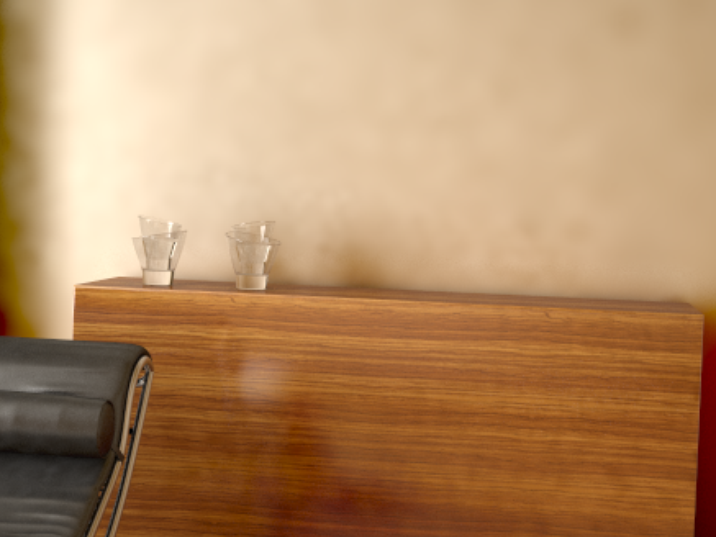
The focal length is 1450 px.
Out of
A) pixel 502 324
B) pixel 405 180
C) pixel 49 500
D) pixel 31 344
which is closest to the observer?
pixel 49 500

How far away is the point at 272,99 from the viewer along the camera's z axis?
4275 mm

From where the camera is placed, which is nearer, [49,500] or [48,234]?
[49,500]

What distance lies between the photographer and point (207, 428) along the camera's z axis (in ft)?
12.8

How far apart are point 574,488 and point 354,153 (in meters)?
1.18

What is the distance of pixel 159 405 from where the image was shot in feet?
12.8

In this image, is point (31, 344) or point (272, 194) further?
point (272, 194)

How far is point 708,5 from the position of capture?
4096 mm

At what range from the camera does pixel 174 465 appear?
3.92 meters

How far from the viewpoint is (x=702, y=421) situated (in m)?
4.16

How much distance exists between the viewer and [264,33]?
4.27m

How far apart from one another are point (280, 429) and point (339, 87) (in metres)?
1.05

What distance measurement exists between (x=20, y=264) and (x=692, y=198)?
201 cm

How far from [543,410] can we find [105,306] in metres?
1.20

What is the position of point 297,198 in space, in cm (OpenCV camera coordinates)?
(-18, -21, 428)

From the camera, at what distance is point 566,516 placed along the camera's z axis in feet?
12.4

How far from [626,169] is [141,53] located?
1.47 m

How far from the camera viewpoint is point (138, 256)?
4.02 m

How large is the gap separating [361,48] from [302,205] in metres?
0.49

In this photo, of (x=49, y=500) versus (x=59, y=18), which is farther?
(x=59, y=18)

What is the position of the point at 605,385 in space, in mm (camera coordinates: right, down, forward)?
(639, 302, 3750)

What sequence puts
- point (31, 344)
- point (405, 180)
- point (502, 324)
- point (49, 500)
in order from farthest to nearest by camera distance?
1. point (405, 180)
2. point (502, 324)
3. point (31, 344)
4. point (49, 500)

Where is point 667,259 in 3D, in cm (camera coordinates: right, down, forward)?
(89, -3, 415)
